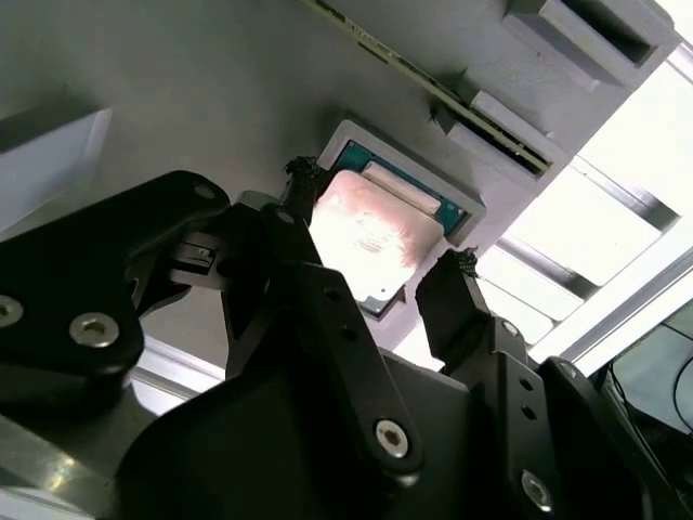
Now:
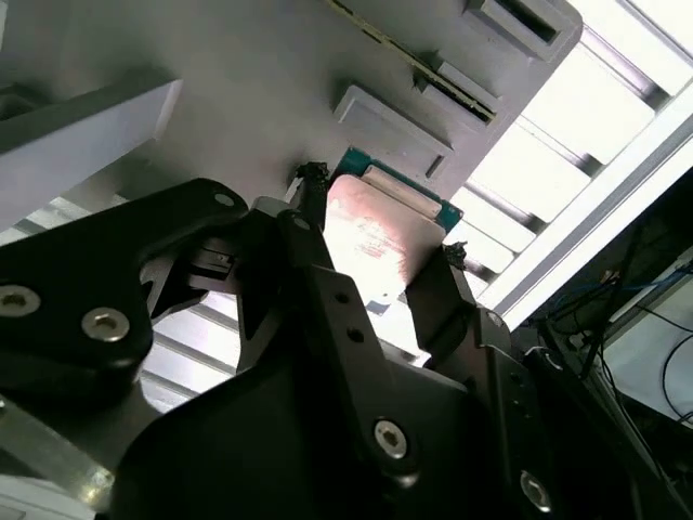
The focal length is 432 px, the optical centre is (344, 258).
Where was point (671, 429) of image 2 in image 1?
[682, 442]
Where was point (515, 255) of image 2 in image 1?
[555, 323]
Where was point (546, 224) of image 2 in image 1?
[597, 288]
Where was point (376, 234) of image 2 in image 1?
moved
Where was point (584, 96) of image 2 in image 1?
[661, 130]
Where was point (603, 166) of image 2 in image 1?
[677, 217]
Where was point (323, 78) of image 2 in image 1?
[305, 107]
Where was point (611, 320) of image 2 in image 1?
hidden
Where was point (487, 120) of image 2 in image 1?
[538, 173]
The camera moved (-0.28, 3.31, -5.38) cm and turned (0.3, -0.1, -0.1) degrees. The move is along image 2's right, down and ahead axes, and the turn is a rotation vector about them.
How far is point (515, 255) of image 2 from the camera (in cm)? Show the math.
Match in image 1: (555, 323)
Lens distortion: small
Without the rotation = (555, 323) rotated by (-0.3, 0.1, 0.1) degrees = (556, 326)
Shift in y = 326 − 255 = 71 px
Pixels from centre = 326 − 258 = 68 px
Depth = (focal length × move down − pixels from centre × move ahead) ÷ shift = (432 × 3.31 − 68 × (-5.38)) ÷ 71 = (1429.92 − (-365.84)) ÷ 71 = 1795.76 ÷ 71 = 25.3 cm
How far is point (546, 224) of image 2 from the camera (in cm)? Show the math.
Match in image 1: (597, 288)
Lens distortion: small
Without the rotation = (597, 288) rotated by (-0.3, 0.1, 0.1) degrees = (598, 291)
Shift in y = 291 − 224 = 67 px
Pixels from centre = 291 − 258 = 33 px
Depth = (focal length × move down − pixels from centre × move ahead) ÷ shift = (432 × 3.31 − 33 × (-5.38)) ÷ 67 = (1429.92 − (-177.54)) ÷ 67 = 1607.46 ÷ 67 = 24.0 cm
